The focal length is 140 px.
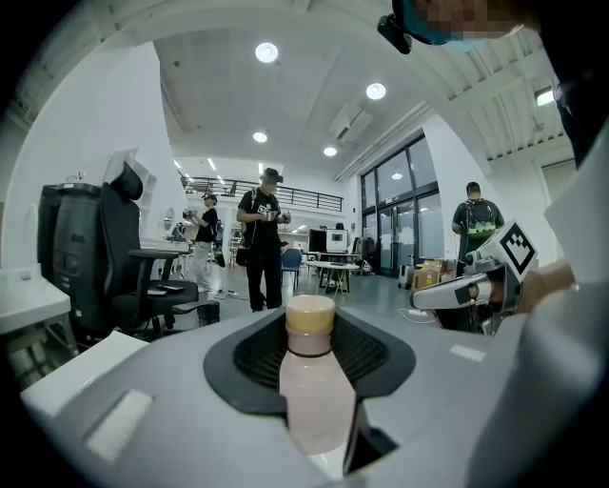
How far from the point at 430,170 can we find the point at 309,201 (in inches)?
181.84

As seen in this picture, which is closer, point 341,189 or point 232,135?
point 232,135

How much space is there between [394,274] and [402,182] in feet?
9.943

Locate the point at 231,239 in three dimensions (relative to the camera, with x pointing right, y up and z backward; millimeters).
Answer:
(-2860, 51, -5160)

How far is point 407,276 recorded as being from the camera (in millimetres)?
2804

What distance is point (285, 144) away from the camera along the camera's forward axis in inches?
210.22

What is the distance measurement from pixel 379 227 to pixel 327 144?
4017mm

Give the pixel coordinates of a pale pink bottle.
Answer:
(311, 401)

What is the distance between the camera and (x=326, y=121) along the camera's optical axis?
429.7 cm

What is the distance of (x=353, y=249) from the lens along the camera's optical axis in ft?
18.227

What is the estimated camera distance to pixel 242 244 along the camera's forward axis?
1.502 m

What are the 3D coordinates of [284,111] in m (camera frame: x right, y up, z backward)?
(-0.722, 4.422, -3.913)

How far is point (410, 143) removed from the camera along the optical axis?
11.449 ft

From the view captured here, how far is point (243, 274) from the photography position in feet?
11.708

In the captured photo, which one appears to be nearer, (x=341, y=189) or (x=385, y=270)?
(x=385, y=270)

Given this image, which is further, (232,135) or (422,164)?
(232,135)

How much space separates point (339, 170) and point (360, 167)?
1412mm

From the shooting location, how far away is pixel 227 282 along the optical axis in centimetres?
263.0
